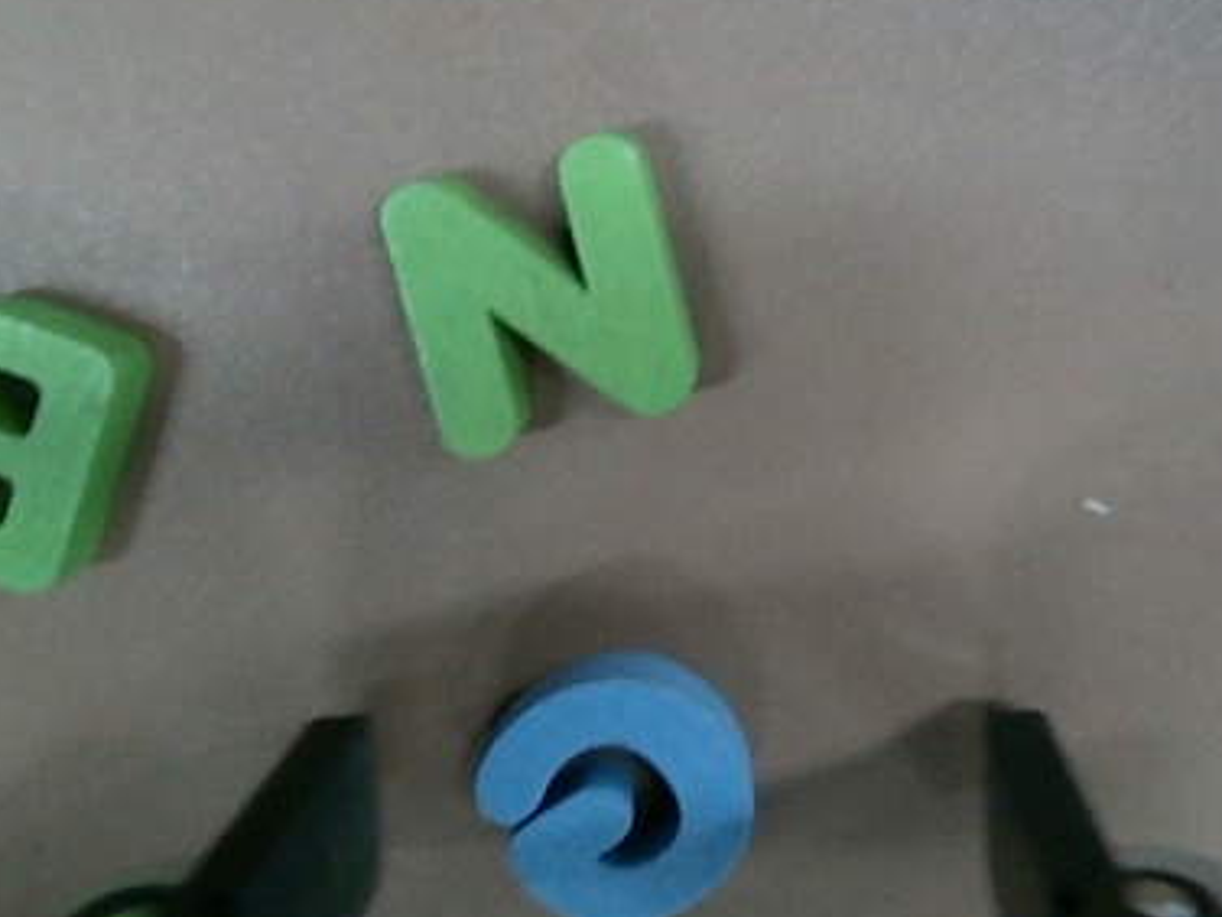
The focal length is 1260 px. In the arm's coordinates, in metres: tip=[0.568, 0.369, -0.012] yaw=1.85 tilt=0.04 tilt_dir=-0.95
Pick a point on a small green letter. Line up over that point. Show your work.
Small green letter: at (21, 395)
Spot straight below the gripper: (678, 752)
Error right in the image ≈ -0.076 m
Error up in the image ≈ 0.051 m
Image right, in the arm's axes = (cos(yaw), sin(yaw)) = (cos(1.85), sin(1.85)) = (-0.276, 0.961)
Image up, in the arm's axes = (-sin(yaw), cos(yaw)) = (-0.961, -0.276)
Move = error right × image right + error up × image up = -0.076 × (-0.276, 0.961) + 0.051 × (-0.961, -0.276) = (-0.028, -0.087) m
Goal = tip + move = (0.568, 0.369) + (-0.028, -0.087) = (0.540, 0.282) m
Length of the move = √((-0.028)² + (-0.087)²) = 0.091 m
Lined up before the move (within 0.02 m)? 0.091 ≥ 0.02, so no
